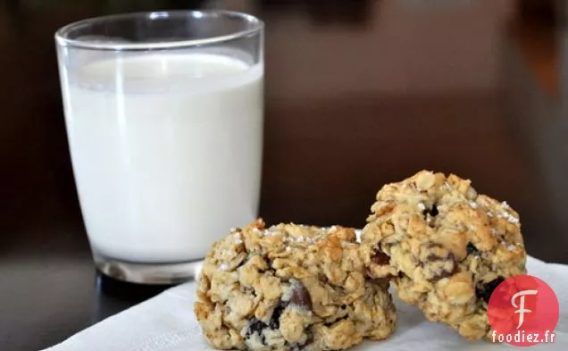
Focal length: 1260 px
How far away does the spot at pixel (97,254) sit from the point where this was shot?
45.6 cm
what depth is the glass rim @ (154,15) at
48.0 cm
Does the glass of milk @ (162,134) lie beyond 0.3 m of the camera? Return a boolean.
true
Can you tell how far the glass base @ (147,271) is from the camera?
44.5 cm
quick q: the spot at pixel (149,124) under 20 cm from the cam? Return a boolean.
false
